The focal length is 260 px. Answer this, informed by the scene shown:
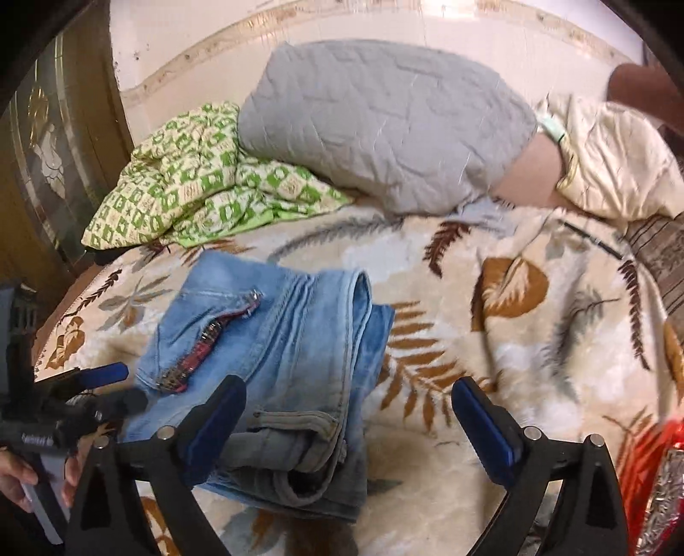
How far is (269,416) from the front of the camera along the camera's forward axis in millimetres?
131

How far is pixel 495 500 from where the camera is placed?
0.123m

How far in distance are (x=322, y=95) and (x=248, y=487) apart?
21.12 inches

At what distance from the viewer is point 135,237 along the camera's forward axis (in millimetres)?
428

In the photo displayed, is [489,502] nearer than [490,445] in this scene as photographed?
No

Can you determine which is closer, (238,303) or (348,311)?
(348,311)

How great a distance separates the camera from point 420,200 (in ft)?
1.145

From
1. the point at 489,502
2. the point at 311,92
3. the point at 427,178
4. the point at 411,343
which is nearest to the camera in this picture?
the point at 489,502

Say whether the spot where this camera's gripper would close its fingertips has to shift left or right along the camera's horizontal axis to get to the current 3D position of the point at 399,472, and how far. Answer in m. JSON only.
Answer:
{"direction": "right", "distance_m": 0.037}

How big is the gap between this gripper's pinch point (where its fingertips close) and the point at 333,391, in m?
0.019

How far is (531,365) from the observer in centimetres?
16.5

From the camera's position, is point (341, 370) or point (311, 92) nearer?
point (341, 370)

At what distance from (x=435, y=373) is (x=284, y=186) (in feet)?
1.300

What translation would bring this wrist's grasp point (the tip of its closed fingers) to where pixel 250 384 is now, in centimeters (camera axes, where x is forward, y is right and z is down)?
(3.2, -6.5, 1.8)

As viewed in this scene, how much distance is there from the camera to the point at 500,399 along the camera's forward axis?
15.8 cm

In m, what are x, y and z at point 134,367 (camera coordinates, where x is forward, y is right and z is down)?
(0.234, -0.256, 0.079)

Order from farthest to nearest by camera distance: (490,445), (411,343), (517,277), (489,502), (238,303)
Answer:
(517,277)
(411,343)
(238,303)
(489,502)
(490,445)

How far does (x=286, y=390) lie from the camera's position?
149 millimetres

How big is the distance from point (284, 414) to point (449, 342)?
168 mm

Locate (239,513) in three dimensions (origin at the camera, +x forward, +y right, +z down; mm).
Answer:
(137, -80, 159)

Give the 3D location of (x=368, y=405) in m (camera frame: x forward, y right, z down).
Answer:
(0.201, 0.018, 0.084)

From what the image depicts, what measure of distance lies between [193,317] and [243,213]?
0.985ft

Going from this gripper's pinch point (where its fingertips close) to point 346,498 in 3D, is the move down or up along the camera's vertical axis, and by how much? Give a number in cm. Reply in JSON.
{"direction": "down", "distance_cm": 8.5}

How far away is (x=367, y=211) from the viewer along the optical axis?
16.56 inches

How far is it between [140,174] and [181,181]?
0.233 metres

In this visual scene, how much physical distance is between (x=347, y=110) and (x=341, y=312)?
1.192ft

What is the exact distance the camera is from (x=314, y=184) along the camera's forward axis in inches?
16.75
